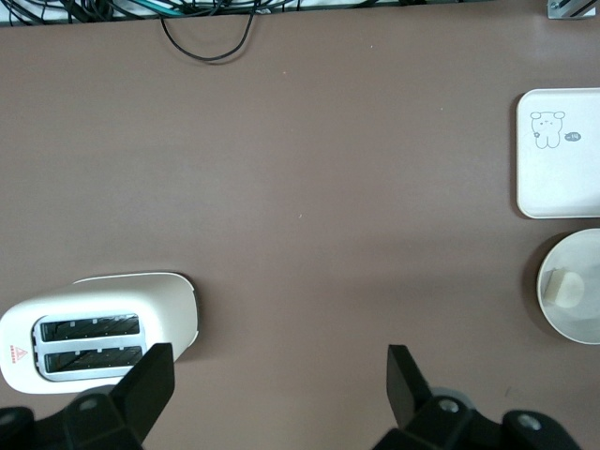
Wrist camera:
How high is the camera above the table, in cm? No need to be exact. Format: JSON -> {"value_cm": 62}
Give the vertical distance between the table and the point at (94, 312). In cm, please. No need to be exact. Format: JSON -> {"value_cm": 15}
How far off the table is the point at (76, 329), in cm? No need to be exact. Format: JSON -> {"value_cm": 12}
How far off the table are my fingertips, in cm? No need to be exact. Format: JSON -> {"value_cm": 46}
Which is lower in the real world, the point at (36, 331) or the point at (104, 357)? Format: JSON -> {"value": "point at (104, 357)"}
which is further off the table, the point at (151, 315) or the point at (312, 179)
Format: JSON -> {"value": "point at (151, 315)"}
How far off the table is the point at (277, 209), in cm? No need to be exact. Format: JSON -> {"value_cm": 0}
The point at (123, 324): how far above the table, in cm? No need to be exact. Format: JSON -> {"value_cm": 12}
